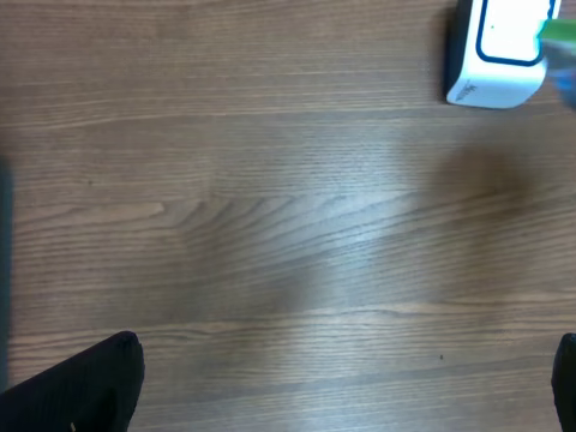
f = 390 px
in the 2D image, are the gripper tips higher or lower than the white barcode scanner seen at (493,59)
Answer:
Lower
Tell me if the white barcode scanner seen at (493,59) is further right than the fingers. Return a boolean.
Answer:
True
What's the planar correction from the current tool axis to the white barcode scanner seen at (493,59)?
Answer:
Right 14.8 centimeters, then up 4.4 centimeters
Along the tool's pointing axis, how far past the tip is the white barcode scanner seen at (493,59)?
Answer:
Around 34.0 centimeters
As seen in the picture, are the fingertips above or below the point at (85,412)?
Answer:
Above
